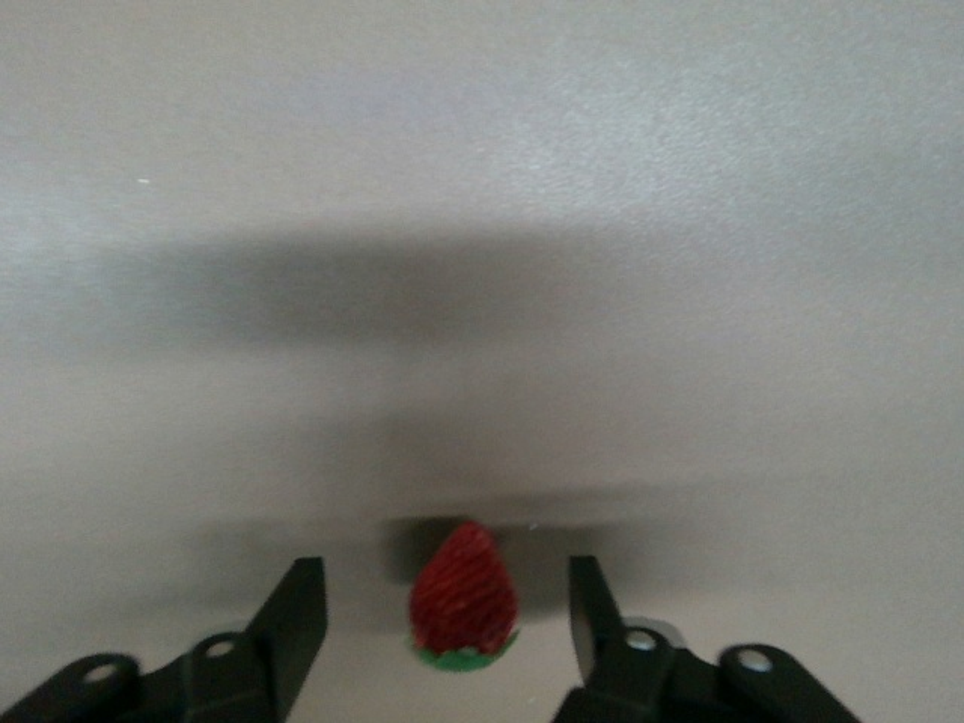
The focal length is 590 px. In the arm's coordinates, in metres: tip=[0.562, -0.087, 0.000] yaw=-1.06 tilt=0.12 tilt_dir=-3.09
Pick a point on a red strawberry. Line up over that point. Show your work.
Red strawberry: at (463, 603)
Spot straight below the gripper: (447, 576)
Error right in the image ≈ 0.006 m
Error up in the image ≈ 0.002 m
Image right, in the arm's axes = (cos(yaw), sin(yaw)) = (cos(-1.06), sin(-1.06)) = (0.489, -0.872)
Image up, in the arm's axes = (-sin(yaw), cos(yaw)) = (0.872, 0.489)
Move = error right × image right + error up × image up = 0.006 × (0.489, -0.872) + 0.002 × (0.872, 0.489) = (0.005, -0.004) m
Target = tip + move = (0.562, -0.087) + (0.005, -0.004) = (0.567, -0.091) m
Length of the move = √(0.005² + (-0.004)²) = 0.006 m
Lined up before the move (within 0.02 m)? 0.006 < 0.02, so yes
